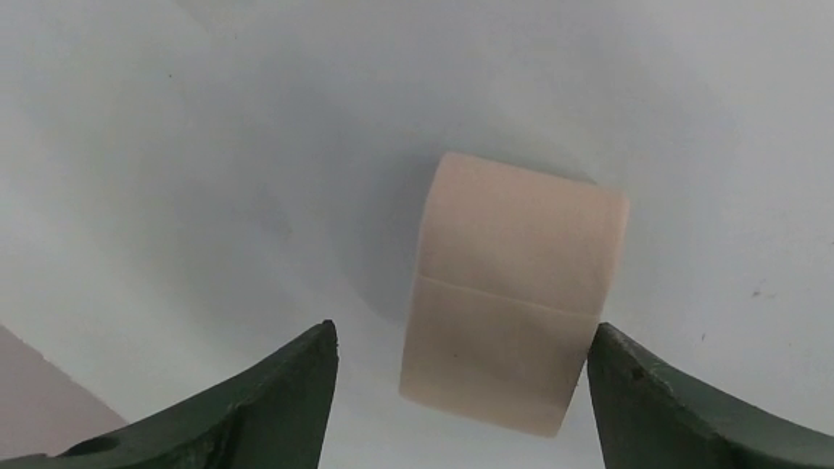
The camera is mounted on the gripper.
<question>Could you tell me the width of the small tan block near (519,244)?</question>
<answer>43 mm</answer>
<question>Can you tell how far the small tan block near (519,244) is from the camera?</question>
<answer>127 mm</answer>
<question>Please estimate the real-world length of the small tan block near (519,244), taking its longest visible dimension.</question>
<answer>64 mm</answer>
